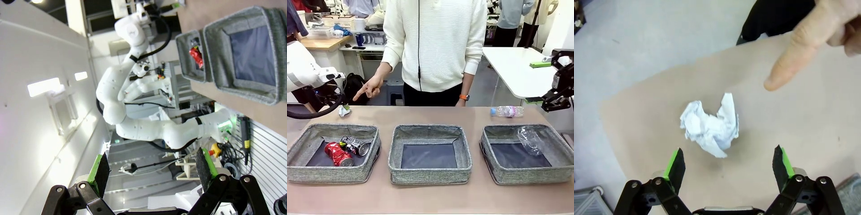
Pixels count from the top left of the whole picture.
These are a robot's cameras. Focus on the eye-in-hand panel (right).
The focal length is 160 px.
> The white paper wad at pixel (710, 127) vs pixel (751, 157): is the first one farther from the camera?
nope
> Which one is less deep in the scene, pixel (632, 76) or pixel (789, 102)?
pixel (789, 102)
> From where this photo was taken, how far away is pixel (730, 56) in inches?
7.1 inches
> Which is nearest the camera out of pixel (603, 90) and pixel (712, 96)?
pixel (712, 96)
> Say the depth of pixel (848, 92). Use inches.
7.8 inches
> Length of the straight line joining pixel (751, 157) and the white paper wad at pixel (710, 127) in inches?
3.2 inches
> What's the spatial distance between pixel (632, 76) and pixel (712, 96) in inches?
41.4 inches
